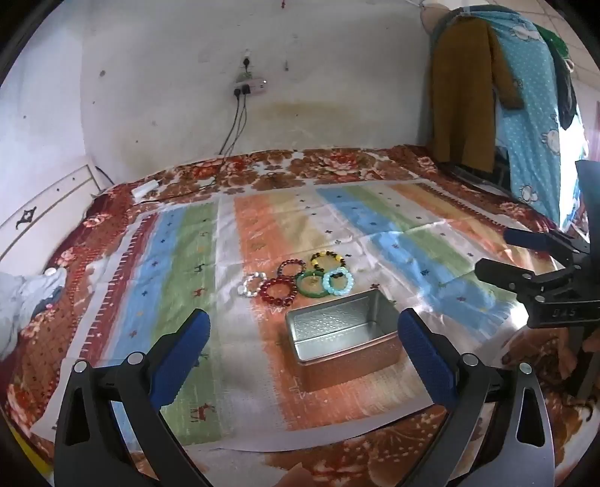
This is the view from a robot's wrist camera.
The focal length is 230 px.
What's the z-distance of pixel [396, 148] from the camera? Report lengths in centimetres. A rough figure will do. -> 123 centimetres.
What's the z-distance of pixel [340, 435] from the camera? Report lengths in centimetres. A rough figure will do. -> 19 centimetres.
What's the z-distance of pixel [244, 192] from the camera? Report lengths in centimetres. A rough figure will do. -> 88 centimetres.
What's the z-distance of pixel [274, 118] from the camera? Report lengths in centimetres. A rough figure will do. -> 106 centimetres.
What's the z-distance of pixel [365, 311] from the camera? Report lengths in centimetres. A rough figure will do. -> 34 centimetres.
